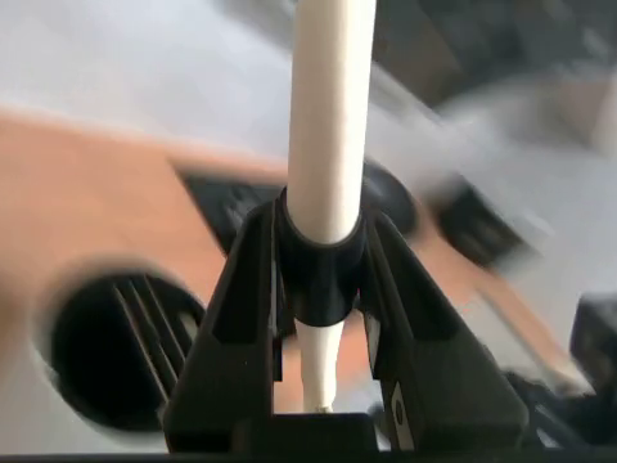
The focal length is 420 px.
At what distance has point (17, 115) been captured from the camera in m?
0.603

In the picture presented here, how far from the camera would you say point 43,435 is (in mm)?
226

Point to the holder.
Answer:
(120, 347)

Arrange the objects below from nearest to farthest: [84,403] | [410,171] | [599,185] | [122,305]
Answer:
1. [84,403]
2. [122,305]
3. [410,171]
4. [599,185]

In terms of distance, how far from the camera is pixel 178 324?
1.040 feet

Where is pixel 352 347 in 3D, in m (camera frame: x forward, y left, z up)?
(0.776, -0.080, -0.215)

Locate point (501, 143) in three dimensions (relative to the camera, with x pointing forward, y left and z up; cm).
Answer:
(160.3, -71.8, 32.8)

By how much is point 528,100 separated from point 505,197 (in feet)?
1.101

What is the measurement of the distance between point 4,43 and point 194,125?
0.398m

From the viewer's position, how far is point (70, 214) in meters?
0.553

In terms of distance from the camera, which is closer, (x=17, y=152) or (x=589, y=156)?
(x=17, y=152)

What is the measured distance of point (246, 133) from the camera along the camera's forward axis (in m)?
1.028

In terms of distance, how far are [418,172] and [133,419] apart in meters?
1.314

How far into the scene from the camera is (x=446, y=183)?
1.491 meters

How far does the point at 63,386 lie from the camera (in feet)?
0.735

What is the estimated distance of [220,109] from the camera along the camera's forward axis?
921mm

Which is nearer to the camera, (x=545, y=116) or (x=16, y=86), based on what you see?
(x=16, y=86)

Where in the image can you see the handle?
[327, 129]

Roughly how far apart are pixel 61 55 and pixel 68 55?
11 millimetres
